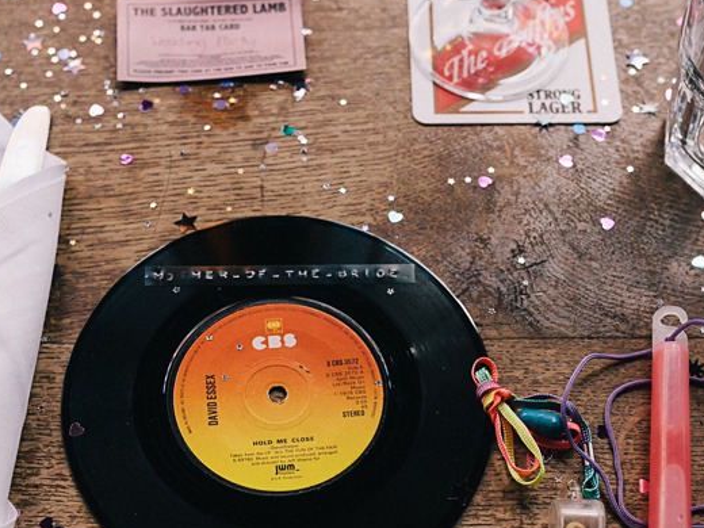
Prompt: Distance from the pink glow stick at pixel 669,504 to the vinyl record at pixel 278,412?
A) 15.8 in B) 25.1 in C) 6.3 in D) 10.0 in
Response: C

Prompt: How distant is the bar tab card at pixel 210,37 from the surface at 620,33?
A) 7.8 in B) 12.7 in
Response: A

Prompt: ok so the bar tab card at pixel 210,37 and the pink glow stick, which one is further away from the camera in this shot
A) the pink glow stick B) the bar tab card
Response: B

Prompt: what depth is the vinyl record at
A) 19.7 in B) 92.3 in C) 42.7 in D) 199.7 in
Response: A

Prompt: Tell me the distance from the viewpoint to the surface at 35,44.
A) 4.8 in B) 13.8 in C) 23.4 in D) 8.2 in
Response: C

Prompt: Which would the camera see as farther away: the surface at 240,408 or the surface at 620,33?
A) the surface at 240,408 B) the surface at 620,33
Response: B

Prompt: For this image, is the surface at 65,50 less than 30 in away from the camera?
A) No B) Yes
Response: B

